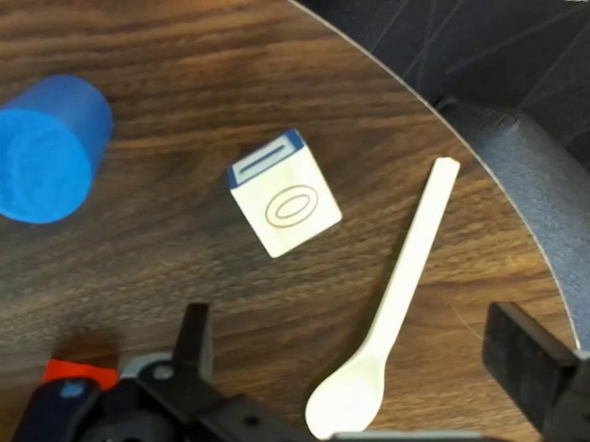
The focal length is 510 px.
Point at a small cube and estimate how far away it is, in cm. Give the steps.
Position in the image: (281, 192)
Edge pixels: (257, 149), (309, 238)
Size in the image = sqrt((309 - 257)^2 + (238 - 149)^2) = 103 px
Actual size: about 3.7 cm
Depth = focal length * actual size / size in the image = 510 * 3.7 / 103 = 18.3 cm
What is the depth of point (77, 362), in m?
0.227
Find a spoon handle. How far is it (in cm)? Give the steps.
Position in the image: (377, 346)
Edge pixels: (372, 355), (452, 159)
Size in the image = sqrt((452 - 372)^2 + (355 - 159)^2) = 212 px
Actual size: about 9.5 cm
Depth = focal length * actual size / size in the image = 510 * 9.5 / 212 = 22.9 cm
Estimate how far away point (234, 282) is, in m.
0.220
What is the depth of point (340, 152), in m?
0.200
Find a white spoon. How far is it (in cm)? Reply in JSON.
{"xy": [346, 398], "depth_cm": 25.4}
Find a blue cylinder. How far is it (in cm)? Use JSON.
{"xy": [36, 143], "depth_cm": 12.6}
